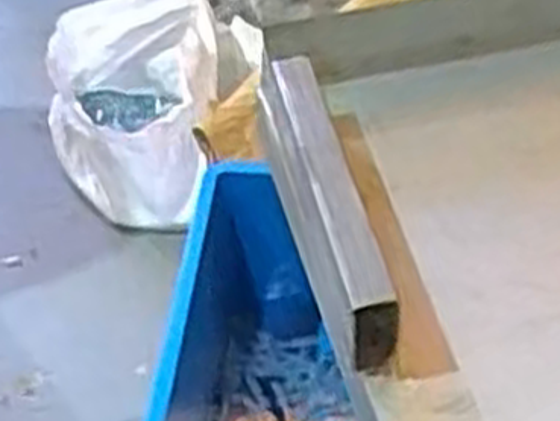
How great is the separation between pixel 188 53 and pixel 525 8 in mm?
1220

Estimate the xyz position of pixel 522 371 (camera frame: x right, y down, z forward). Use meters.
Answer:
(0.099, 0.066, 0.496)

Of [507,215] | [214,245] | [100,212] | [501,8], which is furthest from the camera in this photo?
[100,212]

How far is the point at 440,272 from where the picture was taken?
538mm

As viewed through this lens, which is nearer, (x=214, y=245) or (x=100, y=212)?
(x=214, y=245)

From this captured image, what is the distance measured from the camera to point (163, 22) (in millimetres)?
1880

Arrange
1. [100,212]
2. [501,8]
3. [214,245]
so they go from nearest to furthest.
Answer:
[501,8]
[214,245]
[100,212]

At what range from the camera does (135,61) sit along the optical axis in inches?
76.01

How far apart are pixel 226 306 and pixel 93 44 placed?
2.537ft

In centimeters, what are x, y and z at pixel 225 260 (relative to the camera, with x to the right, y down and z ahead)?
(-5.8, 5.3, 126.6)

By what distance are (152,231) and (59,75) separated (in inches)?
13.30

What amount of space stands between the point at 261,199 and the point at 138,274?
1.666 ft

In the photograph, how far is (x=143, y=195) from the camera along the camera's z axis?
1775mm

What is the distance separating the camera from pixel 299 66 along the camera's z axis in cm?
59.2

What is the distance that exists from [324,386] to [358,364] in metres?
0.768

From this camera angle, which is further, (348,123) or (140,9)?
(140,9)

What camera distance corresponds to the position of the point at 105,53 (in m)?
1.915

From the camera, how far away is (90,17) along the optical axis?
1880 mm

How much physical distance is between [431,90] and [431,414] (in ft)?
0.707

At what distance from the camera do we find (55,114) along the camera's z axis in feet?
6.219

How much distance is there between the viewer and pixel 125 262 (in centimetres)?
170.6

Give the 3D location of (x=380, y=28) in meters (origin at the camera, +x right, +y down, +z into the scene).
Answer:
(0.054, -0.098, 0.637)
